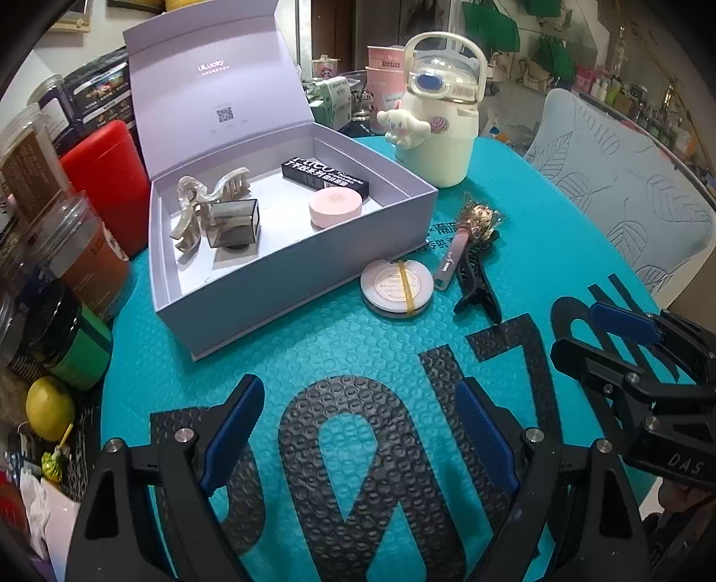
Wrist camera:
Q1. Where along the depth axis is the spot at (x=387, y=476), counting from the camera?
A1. 13.2 cm

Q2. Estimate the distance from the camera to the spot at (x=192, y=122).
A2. 23.0 cm

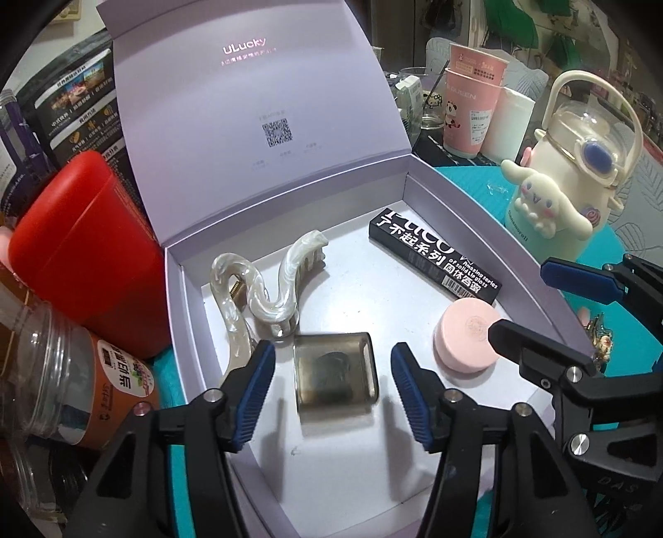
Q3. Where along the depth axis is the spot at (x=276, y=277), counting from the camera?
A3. 19.8 cm

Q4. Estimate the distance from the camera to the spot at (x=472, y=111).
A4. 24.6 cm

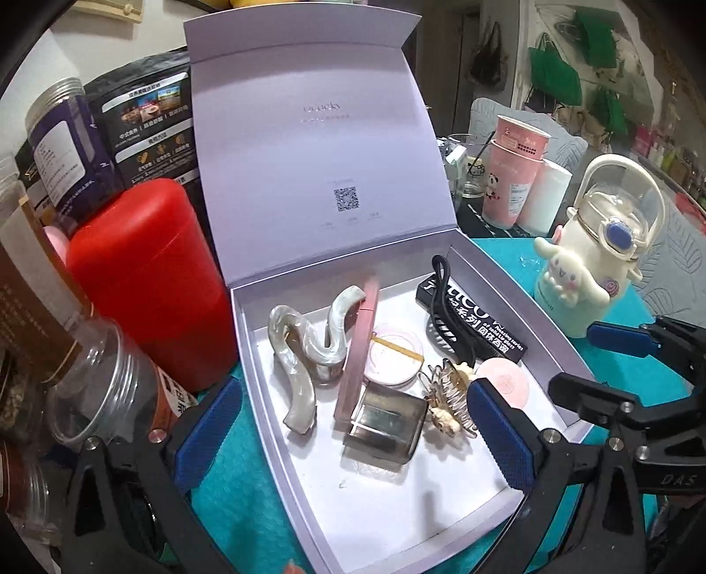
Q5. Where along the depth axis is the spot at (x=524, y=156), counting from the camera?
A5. 27.7 cm

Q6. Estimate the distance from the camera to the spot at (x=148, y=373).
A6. 11.6 cm

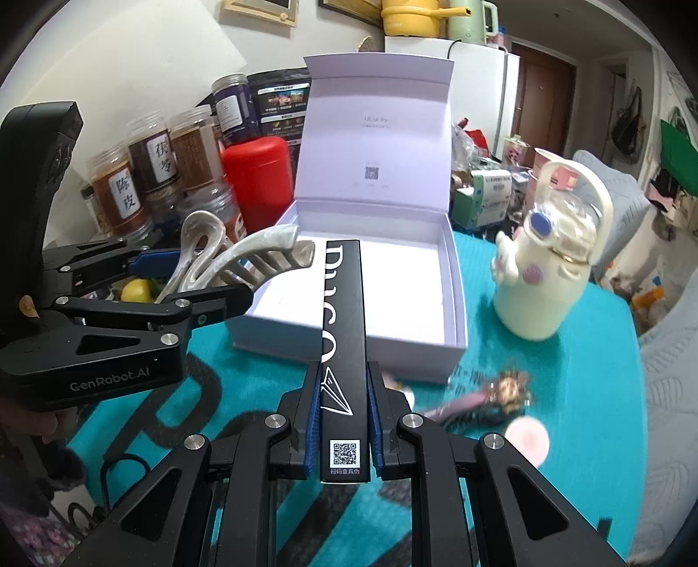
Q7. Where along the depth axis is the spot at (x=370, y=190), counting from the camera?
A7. 34.9 cm

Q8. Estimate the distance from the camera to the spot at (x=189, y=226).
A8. 14.7 cm

